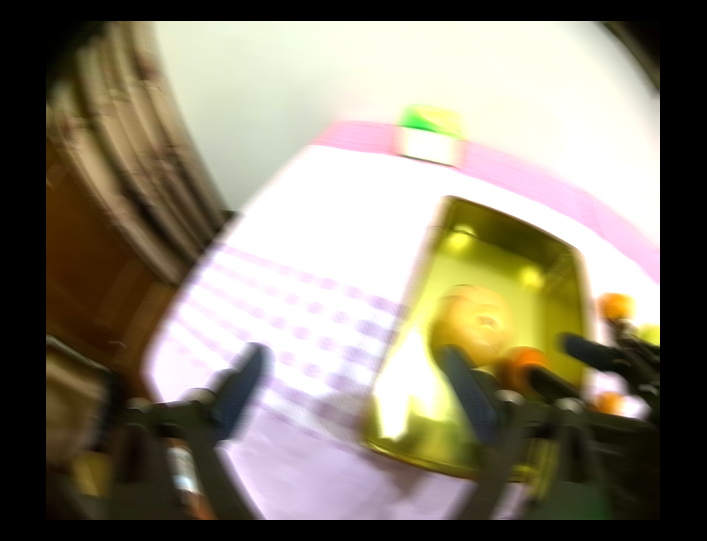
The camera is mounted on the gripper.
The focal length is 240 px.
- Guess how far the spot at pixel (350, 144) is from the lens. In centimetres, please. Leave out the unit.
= 37.7
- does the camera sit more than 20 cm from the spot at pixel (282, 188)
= Yes.
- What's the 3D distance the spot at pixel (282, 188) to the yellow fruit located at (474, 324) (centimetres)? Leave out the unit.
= 30.1
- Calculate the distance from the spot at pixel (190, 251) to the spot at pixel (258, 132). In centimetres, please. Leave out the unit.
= 60.4
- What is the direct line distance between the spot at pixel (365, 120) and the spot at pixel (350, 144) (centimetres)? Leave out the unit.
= 12.3
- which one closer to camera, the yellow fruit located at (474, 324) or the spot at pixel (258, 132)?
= yellow fruit located at (474, 324)
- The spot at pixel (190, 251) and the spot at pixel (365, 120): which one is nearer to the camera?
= spot at pixel (365, 120)
